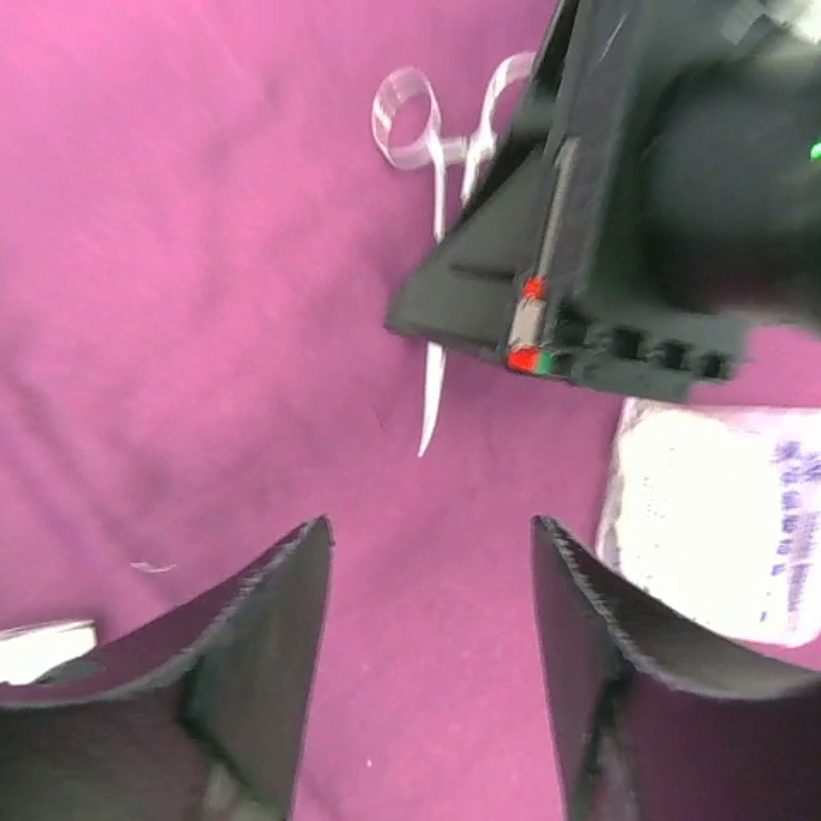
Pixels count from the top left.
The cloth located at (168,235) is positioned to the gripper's left.
